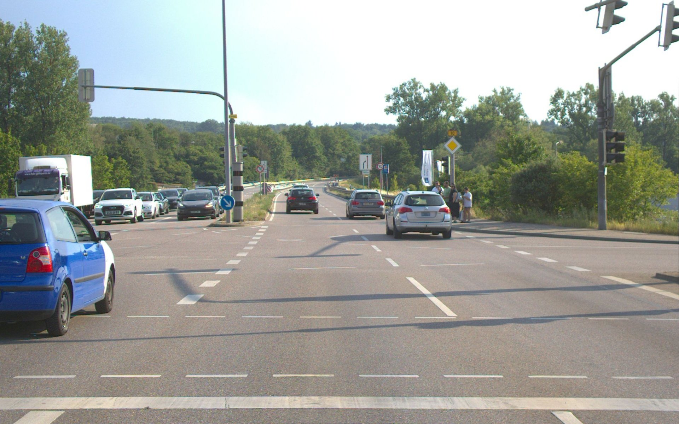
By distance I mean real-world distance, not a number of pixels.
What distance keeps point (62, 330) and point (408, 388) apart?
4405 millimetres

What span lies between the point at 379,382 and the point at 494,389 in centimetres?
94

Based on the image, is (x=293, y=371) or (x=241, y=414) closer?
(x=241, y=414)

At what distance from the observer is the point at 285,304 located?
16.3 metres

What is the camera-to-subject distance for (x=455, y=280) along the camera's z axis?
20.8 m

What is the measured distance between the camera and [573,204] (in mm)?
46333

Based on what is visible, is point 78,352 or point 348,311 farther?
point 348,311

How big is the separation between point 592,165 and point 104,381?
124 feet

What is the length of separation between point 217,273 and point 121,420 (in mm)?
14143

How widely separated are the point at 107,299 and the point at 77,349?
2673 mm

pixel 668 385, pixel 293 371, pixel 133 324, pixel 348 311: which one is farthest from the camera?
pixel 348 311

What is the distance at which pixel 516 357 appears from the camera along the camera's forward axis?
37.2 feet

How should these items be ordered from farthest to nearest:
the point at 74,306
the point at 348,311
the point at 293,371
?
the point at 348,311, the point at 74,306, the point at 293,371

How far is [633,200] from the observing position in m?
43.2

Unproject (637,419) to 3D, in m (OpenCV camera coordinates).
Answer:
(2.03, 1.42, 8.20)

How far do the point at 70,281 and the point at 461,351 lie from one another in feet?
13.7

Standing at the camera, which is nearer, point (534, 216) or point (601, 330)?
point (601, 330)

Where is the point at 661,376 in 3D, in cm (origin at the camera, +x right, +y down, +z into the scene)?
(277, 143, 1035)

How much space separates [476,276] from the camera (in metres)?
21.5

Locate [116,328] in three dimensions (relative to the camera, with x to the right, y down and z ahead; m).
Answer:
(-2.47, 1.35, 13.56)

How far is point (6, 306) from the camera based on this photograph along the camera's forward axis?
11.9 meters

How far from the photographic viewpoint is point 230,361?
1090 cm

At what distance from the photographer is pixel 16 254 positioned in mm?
12024
